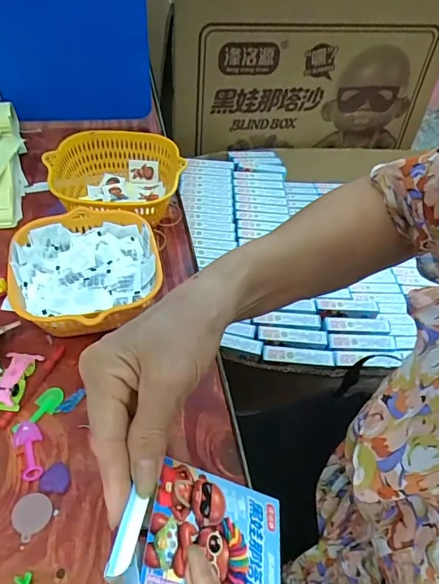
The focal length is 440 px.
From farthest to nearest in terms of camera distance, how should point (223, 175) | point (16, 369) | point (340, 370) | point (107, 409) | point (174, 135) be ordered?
point (174, 135) > point (223, 175) > point (340, 370) > point (16, 369) > point (107, 409)

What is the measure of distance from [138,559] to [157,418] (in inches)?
2.60

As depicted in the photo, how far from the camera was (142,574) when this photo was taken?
21.1 cm

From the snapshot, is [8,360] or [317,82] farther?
[317,82]

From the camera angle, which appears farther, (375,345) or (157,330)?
(375,345)

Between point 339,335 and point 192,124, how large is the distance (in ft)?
2.13

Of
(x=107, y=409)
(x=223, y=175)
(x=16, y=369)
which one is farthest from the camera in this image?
(x=223, y=175)

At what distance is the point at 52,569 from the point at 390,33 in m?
0.89

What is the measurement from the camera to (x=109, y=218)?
0.47 meters

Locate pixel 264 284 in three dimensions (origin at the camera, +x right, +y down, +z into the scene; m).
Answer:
(0.030, -0.005, 0.292)

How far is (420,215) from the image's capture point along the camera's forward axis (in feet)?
1.05

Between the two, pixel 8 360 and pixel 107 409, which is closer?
pixel 107 409

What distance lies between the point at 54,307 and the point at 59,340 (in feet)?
0.13

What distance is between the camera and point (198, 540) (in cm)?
23.8

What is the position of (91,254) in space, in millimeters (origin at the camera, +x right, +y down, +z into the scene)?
(-133, -39, 456)

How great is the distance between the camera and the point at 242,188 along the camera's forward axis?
776 mm

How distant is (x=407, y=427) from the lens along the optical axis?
23.5 centimetres

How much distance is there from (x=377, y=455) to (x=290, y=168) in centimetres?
70.3

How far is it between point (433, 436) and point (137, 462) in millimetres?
153

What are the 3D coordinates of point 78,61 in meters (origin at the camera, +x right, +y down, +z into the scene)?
(-0.235, -0.383, 0.730)

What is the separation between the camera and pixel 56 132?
26.40 inches

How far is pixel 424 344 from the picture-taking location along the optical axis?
24.2cm

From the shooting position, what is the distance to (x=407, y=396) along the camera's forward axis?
24.8 centimetres
